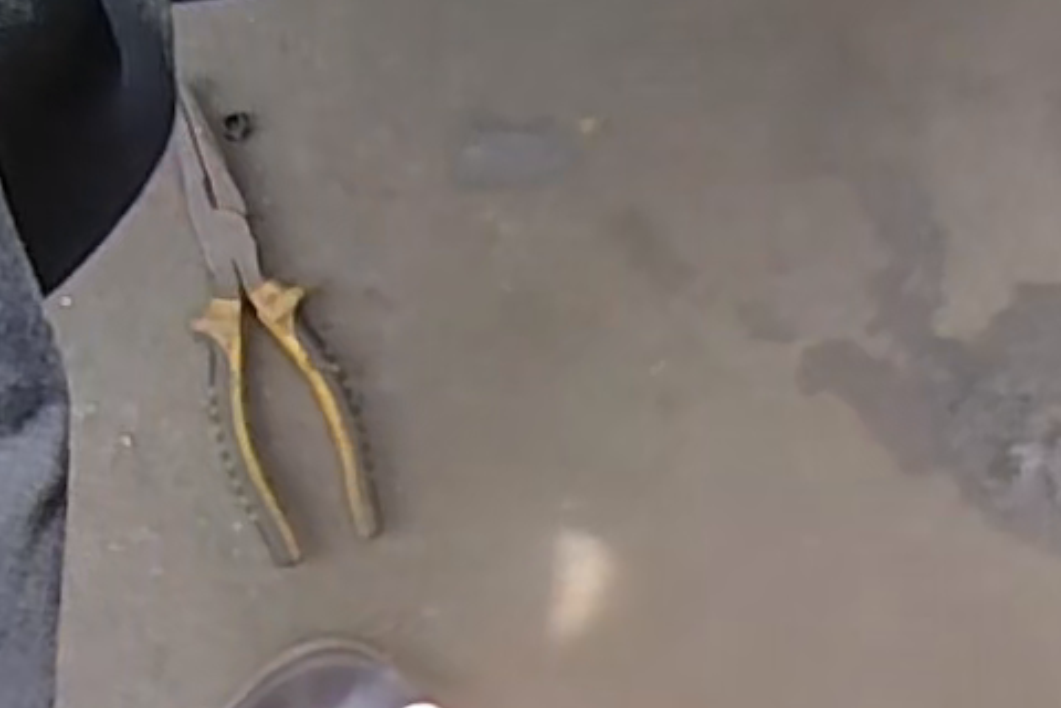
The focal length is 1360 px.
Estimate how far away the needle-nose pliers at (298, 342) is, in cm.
52.2
